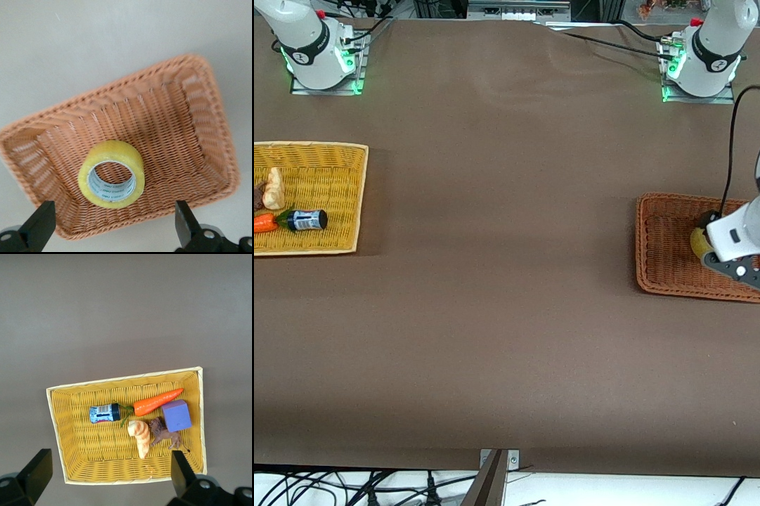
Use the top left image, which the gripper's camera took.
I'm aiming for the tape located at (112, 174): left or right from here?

I'd say left.

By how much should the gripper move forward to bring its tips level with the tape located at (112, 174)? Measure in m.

About 0.22 m along the axis.

